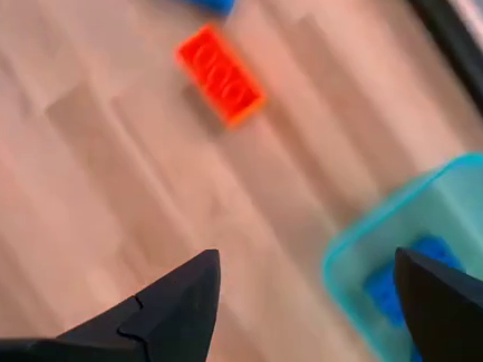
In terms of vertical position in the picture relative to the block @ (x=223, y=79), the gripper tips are further down.
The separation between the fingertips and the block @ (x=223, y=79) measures 18.8 centimeters.
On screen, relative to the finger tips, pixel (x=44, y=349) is lower.
